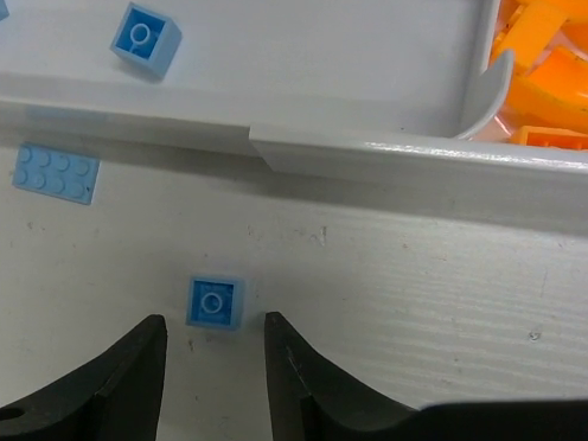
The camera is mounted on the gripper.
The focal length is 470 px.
Q1. If I widen the canvas only on the side opposite where the orange curved lego seen at (564, 93) lies relative to the gripper, do I extend the left or right edge?
A1. Left

Q2. False or true: from the camera, it is false that the small blue brick seen at (148, 37) is right of the orange curved lego seen at (564, 93)?
A2. True

Q3. Drag the small blue brick seen at (148, 37) horizontally toward the nearest side edge of the frame. Which of its sides is at the front, left or right?
A3. Left

